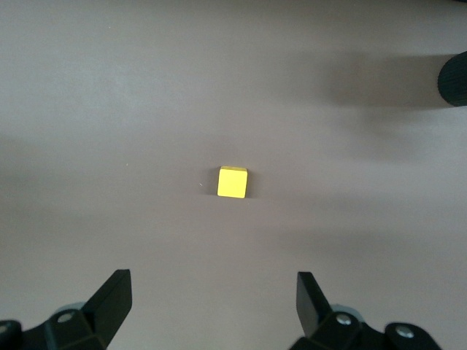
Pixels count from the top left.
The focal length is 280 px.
gripper-frame offset to the yellow block located at x=232, y=178 = Right by 9 mm, up by 16 mm and forward by 343 mm.
